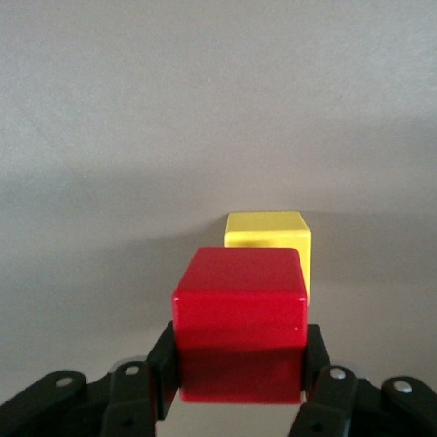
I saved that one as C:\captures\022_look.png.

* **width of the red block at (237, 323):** 0.051 meters
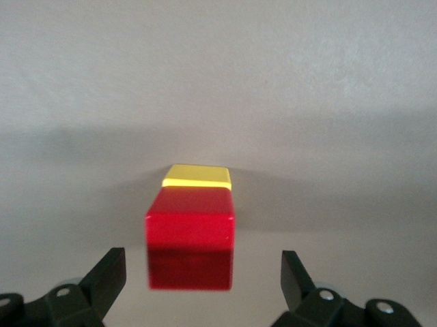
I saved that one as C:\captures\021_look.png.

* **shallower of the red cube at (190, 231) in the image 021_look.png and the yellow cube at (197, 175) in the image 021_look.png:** The red cube
